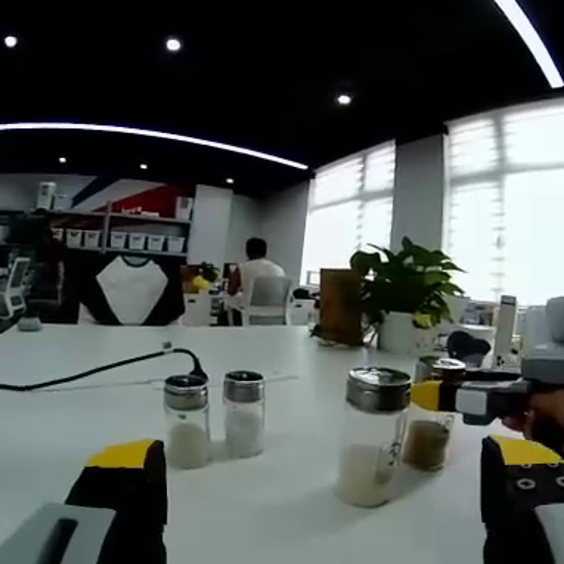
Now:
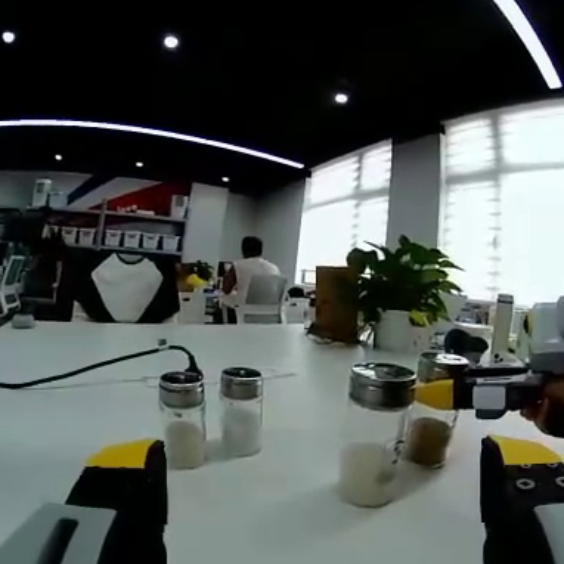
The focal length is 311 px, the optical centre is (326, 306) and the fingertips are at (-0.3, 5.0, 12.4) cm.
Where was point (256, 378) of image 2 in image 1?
[258, 382]
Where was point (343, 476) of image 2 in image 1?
[341, 476]
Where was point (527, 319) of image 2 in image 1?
[524, 322]
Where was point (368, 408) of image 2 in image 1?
[364, 411]
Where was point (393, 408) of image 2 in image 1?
[389, 411]
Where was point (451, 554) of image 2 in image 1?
[449, 554]
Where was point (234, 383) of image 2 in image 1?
[236, 386]
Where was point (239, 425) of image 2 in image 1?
[242, 427]
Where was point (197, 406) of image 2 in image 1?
[200, 409]
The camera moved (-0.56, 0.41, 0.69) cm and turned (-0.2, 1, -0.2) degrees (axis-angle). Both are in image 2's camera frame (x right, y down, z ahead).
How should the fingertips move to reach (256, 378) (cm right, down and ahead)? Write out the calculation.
Match in image 1: (258, 382)
Lens distortion: small
With the camera's turn undone = (258, 382) rotated by (0.2, -1, 0.2) degrees = (252, 381)
Disparity in x = 252 - 256 = -4 px, too small to triangulate
Depth by eye ~ 29.6 cm
Right of the camera ~ -6.9 cm
Down from the camera ~ 7.1 cm
Offset = (right, down, depth) - fingertips = (-6.9, 7.1, 29.6) - (-0.3, 5.0, 12.4) = (-6.6, 2.1, 17.2) cm
Between the fingers? no
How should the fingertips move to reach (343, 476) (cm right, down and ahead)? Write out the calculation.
Match in image 1: (341, 476)
Lens distortion: too large to triangulate
Depth by eye ~ 23.8 cm
Right of the camera ~ 1.4 cm
Down from the camera ~ 14.5 cm
Offset = (right, down, depth) - fingertips = (1.4, 14.5, 23.8) - (-0.3, 5.0, 12.4) = (1.7, 9.5, 11.4) cm
Between the fingers? no
